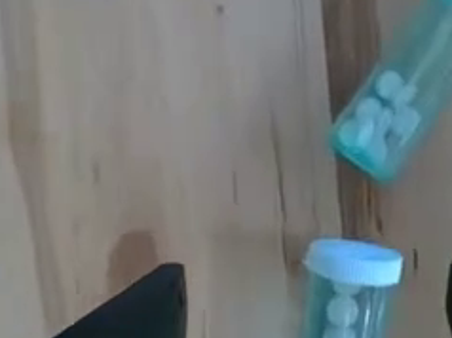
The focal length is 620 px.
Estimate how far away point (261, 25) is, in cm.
18.7
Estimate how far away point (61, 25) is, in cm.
18.8
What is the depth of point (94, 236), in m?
0.192
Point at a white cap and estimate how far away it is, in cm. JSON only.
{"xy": [352, 262], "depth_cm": 17.3}
